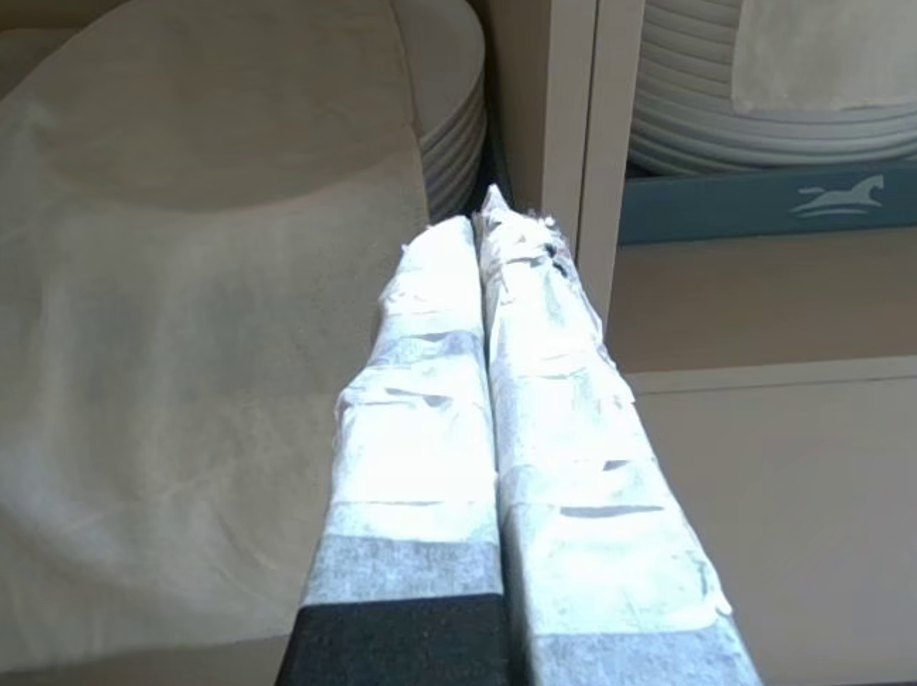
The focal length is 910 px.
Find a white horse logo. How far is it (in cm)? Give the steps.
Location: (835, 203)
Opposite edges: (794, 207), (872, 194)
Size in pixels = sqrt((872 - 794)^2 + (207 - 194)^2) = 79 px
Actual size ≈ 3.7 cm
Distance = focal length * actual size / size in pixels = 910 * 3.7 / 79 = 42.6 cm
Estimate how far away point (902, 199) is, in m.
0.439
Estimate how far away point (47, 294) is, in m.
0.385
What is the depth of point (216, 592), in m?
0.451
